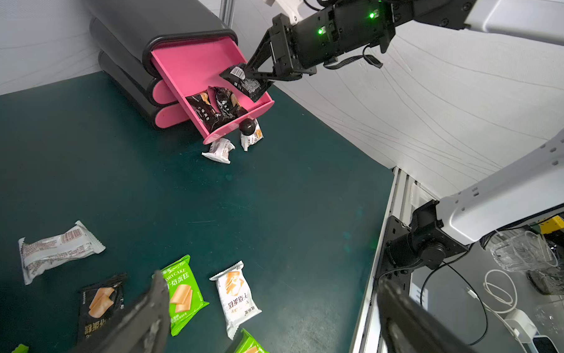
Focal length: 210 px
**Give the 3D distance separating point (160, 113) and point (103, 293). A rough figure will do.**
28 cm

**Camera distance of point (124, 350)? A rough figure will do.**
6 cm

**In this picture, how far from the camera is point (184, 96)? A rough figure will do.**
34 cm

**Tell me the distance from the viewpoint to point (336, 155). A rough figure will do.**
60 cm

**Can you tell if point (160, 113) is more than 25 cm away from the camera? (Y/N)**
Y

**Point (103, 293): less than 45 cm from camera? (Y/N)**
Y

